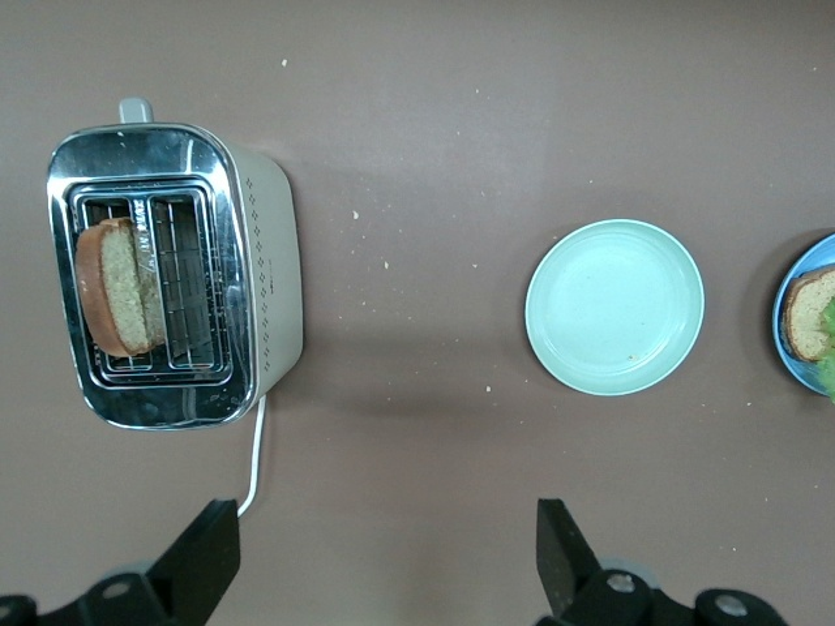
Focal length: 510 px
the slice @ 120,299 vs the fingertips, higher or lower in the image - higher
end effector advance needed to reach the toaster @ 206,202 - 24 centimetres
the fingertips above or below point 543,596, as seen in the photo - above
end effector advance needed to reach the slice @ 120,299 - 21 centimetres
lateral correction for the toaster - 16 centimetres to the left
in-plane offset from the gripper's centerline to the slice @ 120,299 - 21 centimetres to the left; 6 centimetres up
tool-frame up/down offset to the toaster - 13 centimetres up
